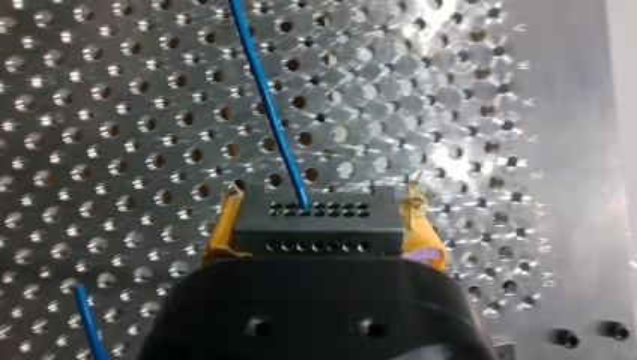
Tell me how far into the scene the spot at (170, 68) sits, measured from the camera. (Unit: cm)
23.6cm.
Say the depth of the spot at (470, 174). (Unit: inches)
9.8in.
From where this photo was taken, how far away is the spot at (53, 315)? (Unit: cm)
24.8cm.
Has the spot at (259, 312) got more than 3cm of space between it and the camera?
Yes.
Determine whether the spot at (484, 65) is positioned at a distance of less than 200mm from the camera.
No.
